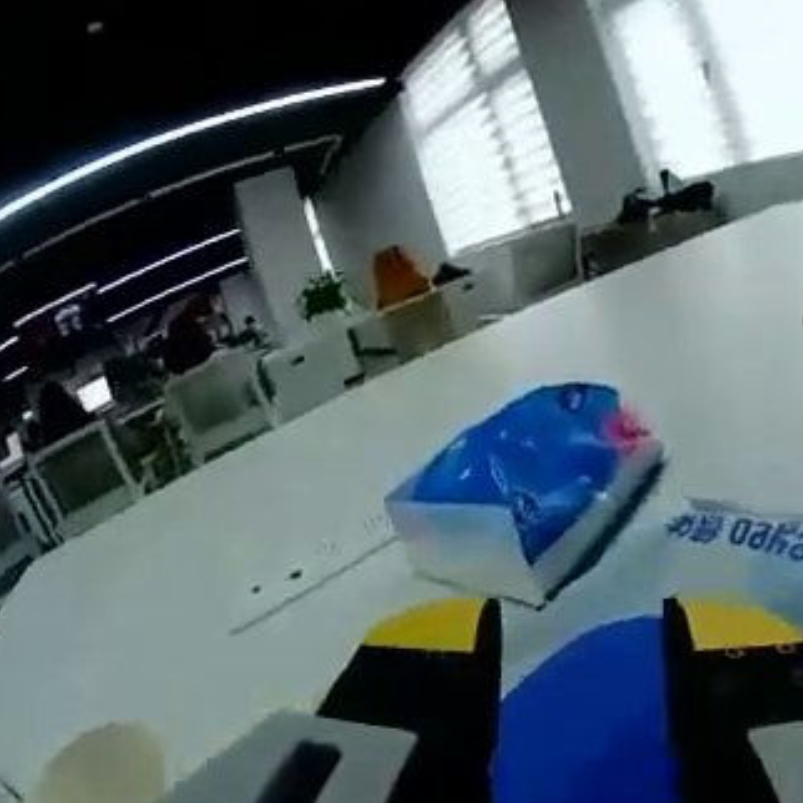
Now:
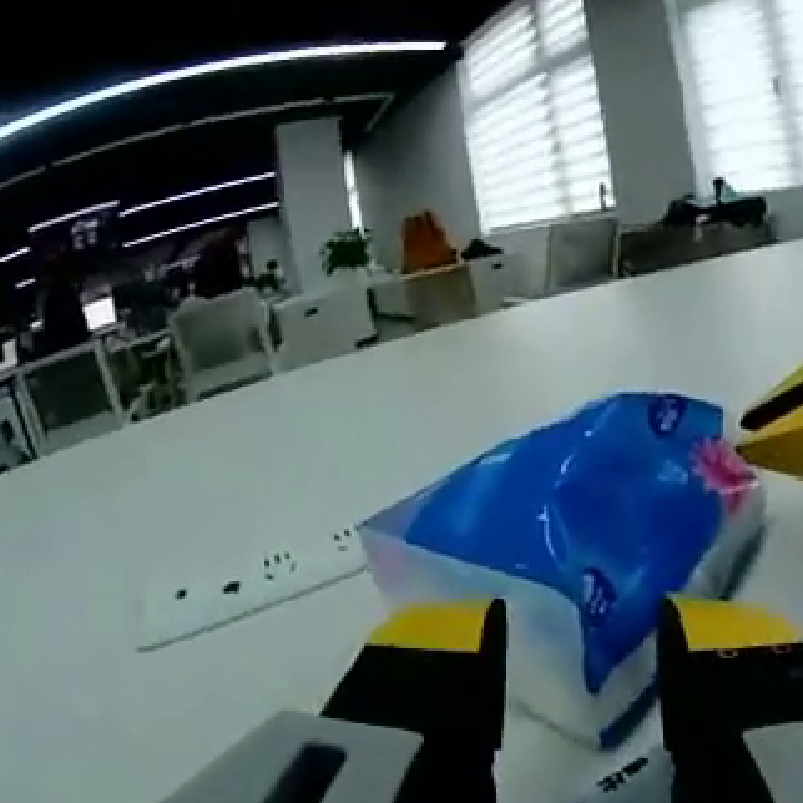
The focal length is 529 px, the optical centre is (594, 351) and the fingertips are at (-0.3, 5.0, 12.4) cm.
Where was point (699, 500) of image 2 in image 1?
[600, 453]
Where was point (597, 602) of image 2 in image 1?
[527, 512]
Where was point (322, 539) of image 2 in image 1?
[356, 530]
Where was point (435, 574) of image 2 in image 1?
[440, 518]
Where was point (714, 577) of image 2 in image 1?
[617, 498]
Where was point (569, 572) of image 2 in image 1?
[508, 495]
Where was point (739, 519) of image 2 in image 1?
[634, 462]
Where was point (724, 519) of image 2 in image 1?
[622, 463]
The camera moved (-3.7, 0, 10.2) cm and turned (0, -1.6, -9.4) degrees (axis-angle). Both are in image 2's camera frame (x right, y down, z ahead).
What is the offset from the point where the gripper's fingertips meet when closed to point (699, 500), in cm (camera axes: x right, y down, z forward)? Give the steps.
Match in image 1: (600, 453)
Lens distortion: small
Without the rotation = (600, 453) rotated by (0, 1.6, 9.4) degrees = (598, 454)
Shift in x = 598 − 699 = -101 px
Pixels from centre = 598 − 594 = 4 px
Depth = (focal length × move right − pixels from centre × move ahead) / shift = (529 × (-3.7) − 4 × 10.2) / (-101) = (-1957.3 − 40.8) / (-101) = -1998.1 / (-101) = 19.8 cm
Right of the camera ≈ 4.1 cm
Down from the camera ≈ 5.8 cm
Offset = (right, down, depth) − fingertips = (4.1, 5.8, 19.8) − (-0.3, 5.0, 12.4) = (4.4, 0.8, 7.4) cm
Between the fingers? no
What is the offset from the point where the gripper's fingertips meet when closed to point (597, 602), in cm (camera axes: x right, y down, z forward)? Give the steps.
Match in image 1: (527, 512)
Lens distortion: too large to triangulate
Depth ≈ 13.2 cm
Right of the camera ≈ 0.1 cm
Down from the camera ≈ 6.8 cm
Offset = (right, down, depth) − fingertips = (0.1, 6.8, 13.2) − (-0.3, 5.0, 12.4) = (0.4, 1.8, 0.8) cm
Between the fingers? maybe
